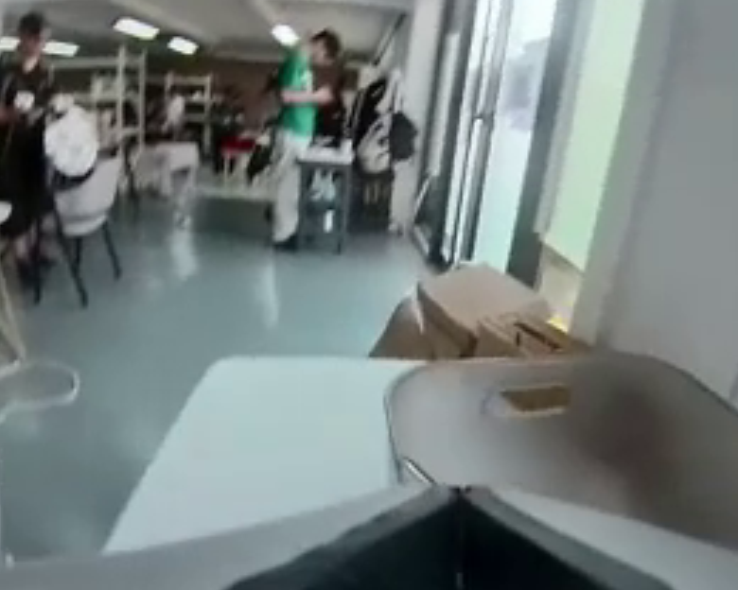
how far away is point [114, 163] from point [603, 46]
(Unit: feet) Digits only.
7.7
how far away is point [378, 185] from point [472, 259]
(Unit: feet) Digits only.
5.5
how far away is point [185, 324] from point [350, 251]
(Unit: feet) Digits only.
5.3
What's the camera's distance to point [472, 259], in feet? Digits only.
8.3
